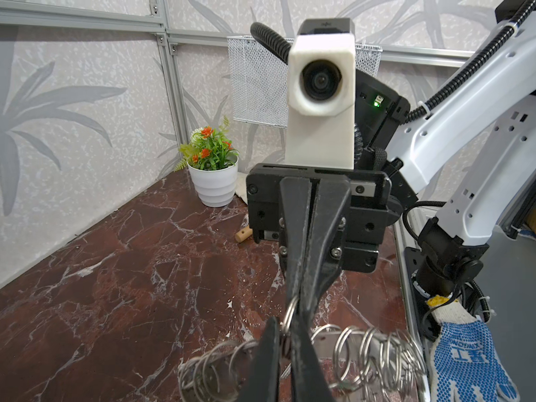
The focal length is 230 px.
In the left-right direction, the wooden handle at (243, 235) is displaced from the claw by 9.2cm left.
The along-axis distance from the fingertips to the wooden handle at (243, 235) works out to 37.1cm.
